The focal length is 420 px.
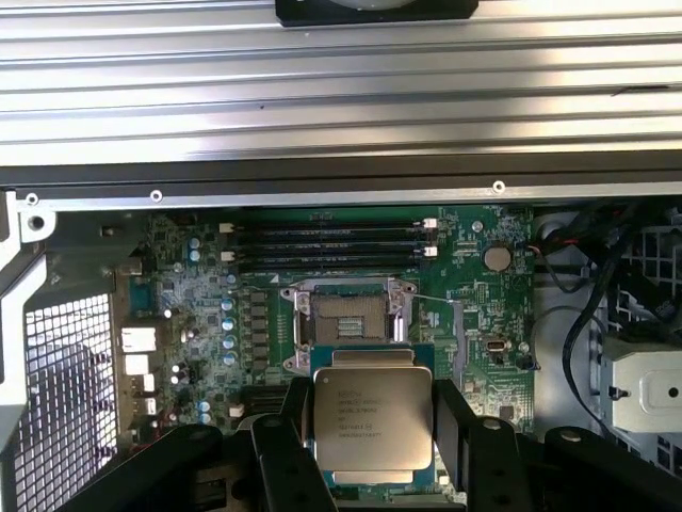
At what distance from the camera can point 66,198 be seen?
16.7cm

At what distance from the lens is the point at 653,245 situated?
282 millimetres

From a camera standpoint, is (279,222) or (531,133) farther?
(531,133)

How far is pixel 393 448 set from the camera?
0.436 feet

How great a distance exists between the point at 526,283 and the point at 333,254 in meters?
0.15

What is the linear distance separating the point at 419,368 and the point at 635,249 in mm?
254

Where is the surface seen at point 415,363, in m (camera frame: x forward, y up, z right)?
(0.143, -0.035, 0.026)

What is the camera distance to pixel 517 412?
329 millimetres

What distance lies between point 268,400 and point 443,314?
151 millimetres

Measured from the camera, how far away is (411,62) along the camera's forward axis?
33.9 cm

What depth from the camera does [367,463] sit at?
0.13m

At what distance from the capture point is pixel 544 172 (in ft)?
0.55

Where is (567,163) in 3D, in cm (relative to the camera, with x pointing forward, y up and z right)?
(16.8, 3.9, 9.1)

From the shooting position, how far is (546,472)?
91 millimetres

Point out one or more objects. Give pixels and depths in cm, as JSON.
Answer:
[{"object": "board", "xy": [212, 320], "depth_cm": 32.3}, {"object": "cpu", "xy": [373, 420], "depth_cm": 13.4}, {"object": "socket", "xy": [352, 309], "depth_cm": 31.9}]

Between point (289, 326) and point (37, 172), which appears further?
point (289, 326)

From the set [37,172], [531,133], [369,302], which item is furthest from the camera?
[531,133]

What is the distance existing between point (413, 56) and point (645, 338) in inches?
10.43
